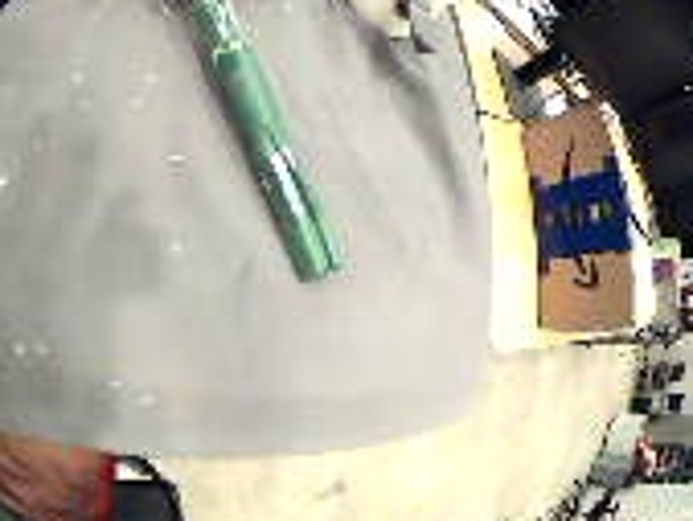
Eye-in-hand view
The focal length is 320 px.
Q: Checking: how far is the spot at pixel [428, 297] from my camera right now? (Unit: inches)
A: about 11.3 in
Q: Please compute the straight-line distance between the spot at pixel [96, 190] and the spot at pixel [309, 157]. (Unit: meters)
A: about 0.153 m
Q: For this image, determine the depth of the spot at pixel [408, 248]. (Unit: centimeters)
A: about 27.6 cm
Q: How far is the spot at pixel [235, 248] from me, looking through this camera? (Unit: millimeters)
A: about 197 mm
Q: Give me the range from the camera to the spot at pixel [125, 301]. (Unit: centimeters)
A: about 15.2 cm
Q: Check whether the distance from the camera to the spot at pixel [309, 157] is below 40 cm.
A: yes
